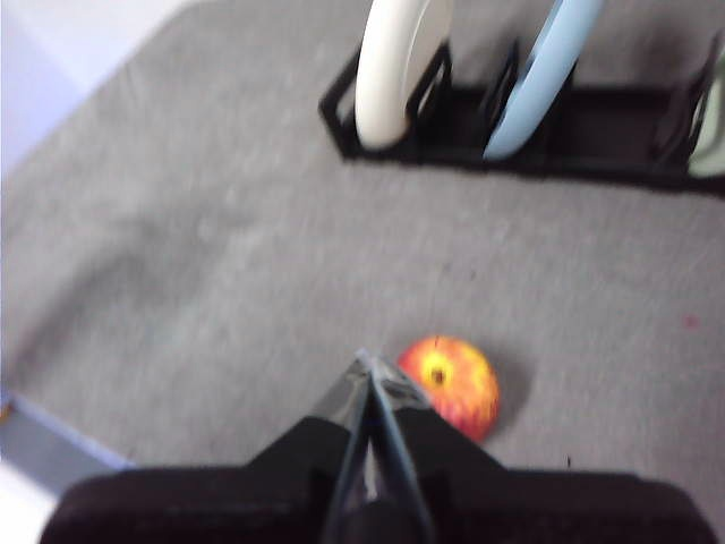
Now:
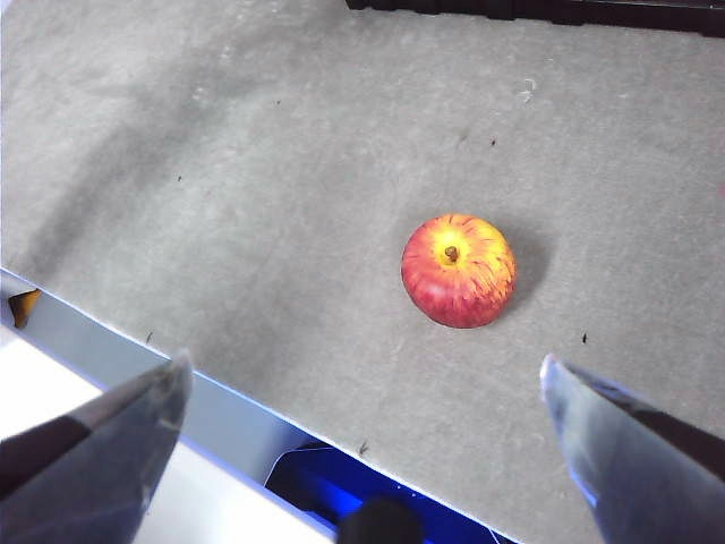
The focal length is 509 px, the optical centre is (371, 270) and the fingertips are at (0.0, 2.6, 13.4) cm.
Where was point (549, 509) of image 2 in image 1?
out of view
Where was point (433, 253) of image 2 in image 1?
[420, 374]
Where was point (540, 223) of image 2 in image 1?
[520, 349]
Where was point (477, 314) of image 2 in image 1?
[464, 433]
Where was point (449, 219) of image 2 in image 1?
[434, 343]
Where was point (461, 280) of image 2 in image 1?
[448, 400]
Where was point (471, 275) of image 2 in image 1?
[457, 397]
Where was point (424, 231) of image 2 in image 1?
[411, 354]
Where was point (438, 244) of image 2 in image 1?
[425, 366]
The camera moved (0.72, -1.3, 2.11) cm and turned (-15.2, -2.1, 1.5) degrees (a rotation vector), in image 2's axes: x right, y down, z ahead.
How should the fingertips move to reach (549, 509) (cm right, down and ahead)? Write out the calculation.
Match in image 1: out of view, so can't triangulate
Estimated depth ≈ 30.0 cm
Right of the camera = (x − centre x) × depth / focal length = (549 − 371) × 30.0 / 509 = 10.5 cm
Down from the camera = (y − centre y) × depth / focal length = (509 − 270) × 30.0 / 509 = 14.1 cm
Offset = (right, down, depth) − fingertips = (10.5, 14.1, 30.0) − (0.0, 2.6, 13.4) = (10.5, 11.5, 16.6) cm
Between the fingers? no
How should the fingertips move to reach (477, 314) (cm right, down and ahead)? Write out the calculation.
Match in image 1: (464, 433)
Lens distortion: small
Without the rotation = (464, 433) rotated by (15.2, 2.1, -1.5) degrees = (481, 291)
Shift in y = 291 − 314 = -23 px
Pixels from centre = 291 − 270 = 21 px
Depth = (focal length × move down − pixels from centre × move ahead) / shift = (509 × (-1.3) − 21 × 2.11) / (-23) = (-661.7 − 44.31) / (-23) = -706.01 / (-23) = 30.7 cm
Right of the camera = (x − centre x) × depth / focal length = (477 − 371) × 30.7 / 509 = 6.4 cm
Down from the camera = (y − centre y) × depth / focal length = (314 − 270) × 30.7 / 509 = 2.7 cm
Offset = (right, down, depth) − fingertips = (6.4, 2.7, 30.7) − (0.0, 2.6, 13.4) = (6.4, 0.1, 17.3) cm
Between the fingers? no
